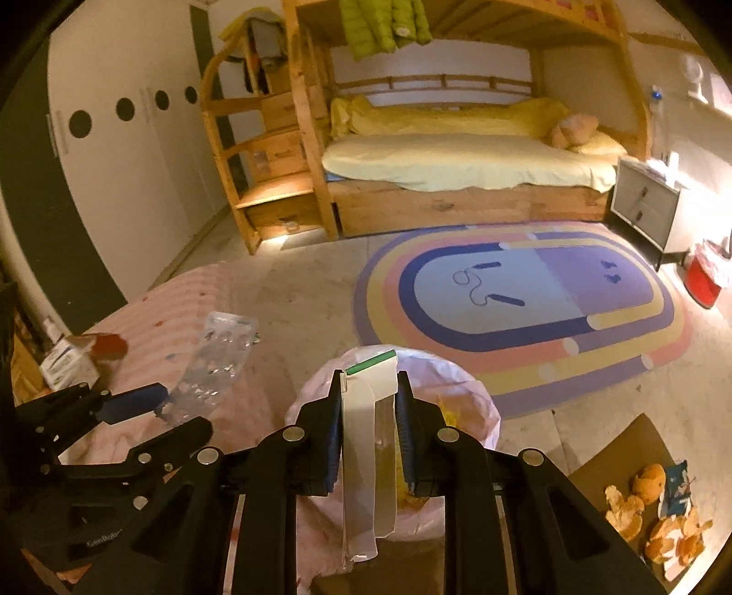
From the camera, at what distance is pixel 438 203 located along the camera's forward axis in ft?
3.804

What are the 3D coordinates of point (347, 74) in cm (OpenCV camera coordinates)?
(-19.5, -201.3, 176.4)

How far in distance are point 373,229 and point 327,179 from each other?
30.9cm

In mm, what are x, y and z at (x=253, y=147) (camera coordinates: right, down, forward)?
(-649, -913, 1279)

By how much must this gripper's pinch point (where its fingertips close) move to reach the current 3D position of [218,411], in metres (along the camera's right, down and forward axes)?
(-0.155, 0.064, 0.115)

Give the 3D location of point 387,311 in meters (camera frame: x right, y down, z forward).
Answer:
(0.054, -0.002, 0.892)

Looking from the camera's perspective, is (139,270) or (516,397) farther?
(139,270)

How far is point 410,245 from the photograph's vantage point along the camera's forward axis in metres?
1.164

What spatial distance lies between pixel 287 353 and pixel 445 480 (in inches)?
31.69

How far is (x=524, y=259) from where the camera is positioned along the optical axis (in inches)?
38.63

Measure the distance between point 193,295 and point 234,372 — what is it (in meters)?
0.295

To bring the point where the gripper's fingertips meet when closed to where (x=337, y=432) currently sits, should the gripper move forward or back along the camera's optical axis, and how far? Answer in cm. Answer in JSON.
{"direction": "back", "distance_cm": 4.0}

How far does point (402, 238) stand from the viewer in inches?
47.95

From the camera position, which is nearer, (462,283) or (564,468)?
(564,468)

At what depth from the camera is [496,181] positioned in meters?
1.062

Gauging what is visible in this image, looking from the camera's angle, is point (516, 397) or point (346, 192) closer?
point (516, 397)

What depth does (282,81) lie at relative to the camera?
149.5 cm

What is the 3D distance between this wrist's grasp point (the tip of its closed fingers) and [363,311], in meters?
0.781

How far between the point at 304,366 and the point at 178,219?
1.482 meters

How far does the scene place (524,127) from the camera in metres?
1.593

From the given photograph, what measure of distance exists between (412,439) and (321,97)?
193.9 cm

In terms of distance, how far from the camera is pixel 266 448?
70mm

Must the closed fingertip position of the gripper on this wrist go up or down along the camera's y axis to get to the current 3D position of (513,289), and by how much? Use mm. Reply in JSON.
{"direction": "up", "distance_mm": 112}

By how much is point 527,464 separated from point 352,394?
0.226 feet

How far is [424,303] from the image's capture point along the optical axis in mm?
893

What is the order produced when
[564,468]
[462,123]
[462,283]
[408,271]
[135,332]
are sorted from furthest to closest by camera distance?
1. [462,123]
2. [408,271]
3. [462,283]
4. [564,468]
5. [135,332]

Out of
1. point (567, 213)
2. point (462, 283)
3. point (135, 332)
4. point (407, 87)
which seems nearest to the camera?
point (135, 332)
